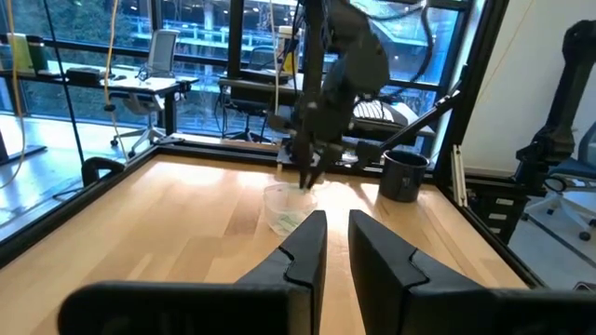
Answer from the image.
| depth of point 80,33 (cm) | 279.5 |
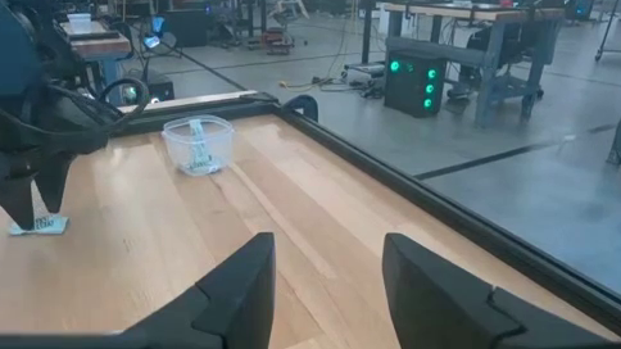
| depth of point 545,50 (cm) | 342.8 |
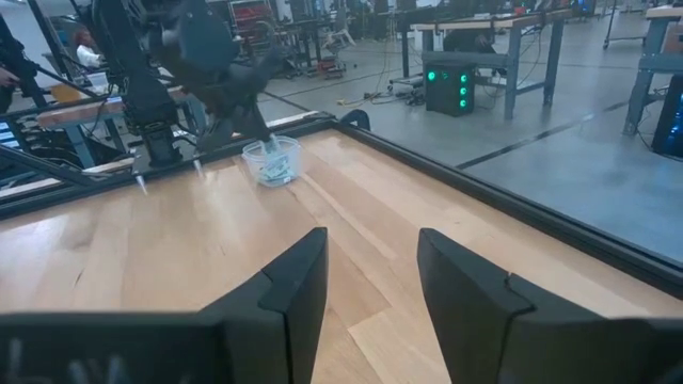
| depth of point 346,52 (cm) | 472.5 |
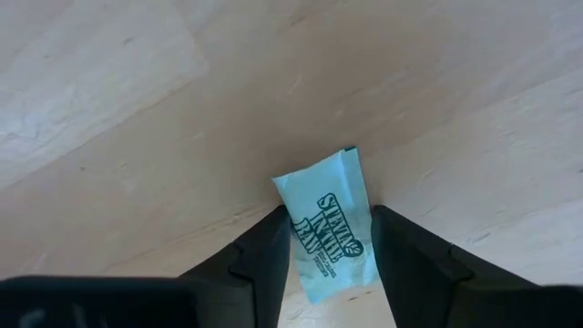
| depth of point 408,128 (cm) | 9.2 |
